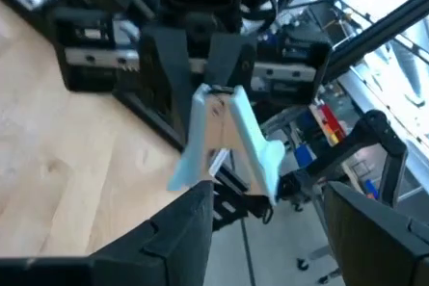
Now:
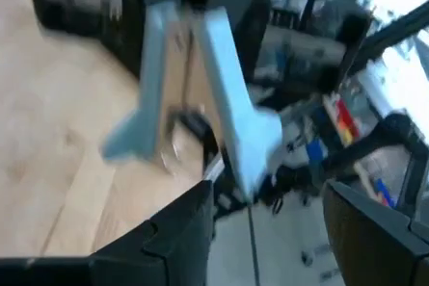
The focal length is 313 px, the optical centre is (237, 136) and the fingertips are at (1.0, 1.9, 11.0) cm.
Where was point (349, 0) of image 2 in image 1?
[313, 28]
